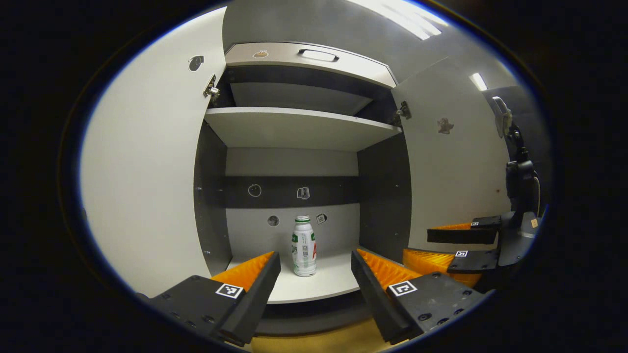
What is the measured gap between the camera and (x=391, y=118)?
39.1 cm

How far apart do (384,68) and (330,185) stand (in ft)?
1.713

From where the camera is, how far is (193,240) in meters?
0.184

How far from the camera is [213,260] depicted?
265mm

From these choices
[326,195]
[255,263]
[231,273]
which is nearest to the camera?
[231,273]

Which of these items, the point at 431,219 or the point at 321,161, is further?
the point at 321,161

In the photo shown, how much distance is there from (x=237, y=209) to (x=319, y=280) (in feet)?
1.162

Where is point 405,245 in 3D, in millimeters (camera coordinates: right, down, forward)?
(253, 205, 340)

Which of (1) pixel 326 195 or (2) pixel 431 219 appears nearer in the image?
(2) pixel 431 219

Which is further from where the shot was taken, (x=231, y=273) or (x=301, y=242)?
(x=301, y=242)

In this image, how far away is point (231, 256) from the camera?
429 millimetres

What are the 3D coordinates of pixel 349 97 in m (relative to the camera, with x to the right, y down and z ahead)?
(0.121, -0.315, 0.450)

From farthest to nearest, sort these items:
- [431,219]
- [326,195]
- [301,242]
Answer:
[326,195], [301,242], [431,219]

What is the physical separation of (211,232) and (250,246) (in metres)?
0.203

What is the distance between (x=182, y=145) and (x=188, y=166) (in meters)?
0.042

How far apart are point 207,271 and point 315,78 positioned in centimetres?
57.9

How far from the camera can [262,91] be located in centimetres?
40.1

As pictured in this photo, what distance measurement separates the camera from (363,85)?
36.8cm

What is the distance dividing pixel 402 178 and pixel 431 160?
4.47 inches

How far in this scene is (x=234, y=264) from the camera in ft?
1.280

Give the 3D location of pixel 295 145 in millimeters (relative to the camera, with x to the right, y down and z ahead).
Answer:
(-60, -130, 506)

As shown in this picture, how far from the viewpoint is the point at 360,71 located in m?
0.328

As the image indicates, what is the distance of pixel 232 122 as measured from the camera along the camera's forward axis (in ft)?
1.005
